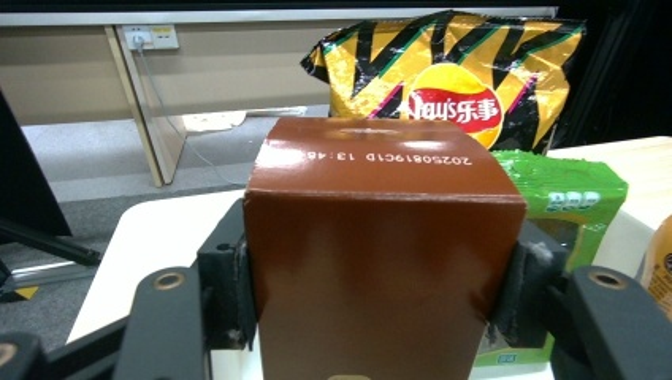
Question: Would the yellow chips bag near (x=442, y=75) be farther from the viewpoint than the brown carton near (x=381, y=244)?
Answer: Yes.

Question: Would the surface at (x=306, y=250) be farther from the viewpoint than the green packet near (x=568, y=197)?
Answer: No.

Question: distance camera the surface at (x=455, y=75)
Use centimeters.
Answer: Close to 19.0 centimeters.

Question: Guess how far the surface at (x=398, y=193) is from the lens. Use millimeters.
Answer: That's 68 millimeters.

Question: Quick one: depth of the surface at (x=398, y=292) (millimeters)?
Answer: 78 millimeters from the camera.

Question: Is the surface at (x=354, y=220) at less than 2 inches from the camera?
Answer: No.

